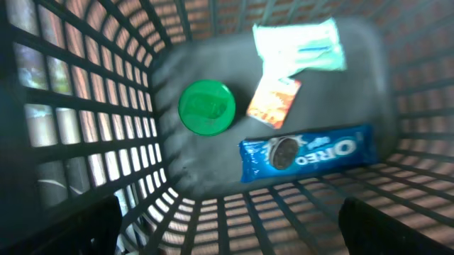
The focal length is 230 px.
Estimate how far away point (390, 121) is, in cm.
35.7
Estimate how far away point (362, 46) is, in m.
0.36
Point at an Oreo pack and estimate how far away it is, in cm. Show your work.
Position in the image: (305, 151)
Opposite edges: (242, 162), (372, 145)
Size in pixels = sqrt((372 - 242)^2 + (162 - 145)^2) = 131 px
Real size: about 19.7 cm
Depth = focal length * real size / size in pixels = 230 * 19.7 / 131 = 34.6 cm
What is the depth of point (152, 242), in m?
0.21
